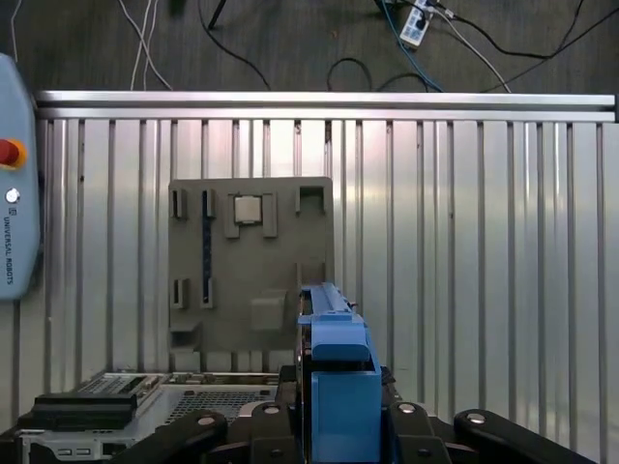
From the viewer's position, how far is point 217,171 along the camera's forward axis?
1.632 feet

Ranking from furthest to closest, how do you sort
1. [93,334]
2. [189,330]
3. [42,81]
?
[42,81] > [93,334] > [189,330]

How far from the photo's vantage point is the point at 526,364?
497 millimetres

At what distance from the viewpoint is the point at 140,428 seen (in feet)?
1.09

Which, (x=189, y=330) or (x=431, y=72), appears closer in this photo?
(x=189, y=330)

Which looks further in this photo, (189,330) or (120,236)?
(120,236)

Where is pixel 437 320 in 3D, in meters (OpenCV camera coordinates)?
(0.169, 0.109, 0.497)

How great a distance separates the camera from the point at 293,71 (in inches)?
53.35

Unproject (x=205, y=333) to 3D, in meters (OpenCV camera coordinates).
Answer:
(-0.128, 0.123, 0.481)

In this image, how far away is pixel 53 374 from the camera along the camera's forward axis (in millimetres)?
487

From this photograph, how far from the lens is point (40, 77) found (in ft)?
4.42

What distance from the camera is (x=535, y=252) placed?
502 millimetres

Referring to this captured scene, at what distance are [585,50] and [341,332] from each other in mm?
1765

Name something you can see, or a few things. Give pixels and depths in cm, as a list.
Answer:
- small chip (248, 210): 47.8 cm
- grey tray (251, 280): 48.4 cm

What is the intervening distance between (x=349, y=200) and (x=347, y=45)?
1070mm

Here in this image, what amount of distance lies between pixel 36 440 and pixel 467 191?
526mm

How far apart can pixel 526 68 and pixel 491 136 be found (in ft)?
3.75

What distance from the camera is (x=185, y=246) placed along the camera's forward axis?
0.48 m
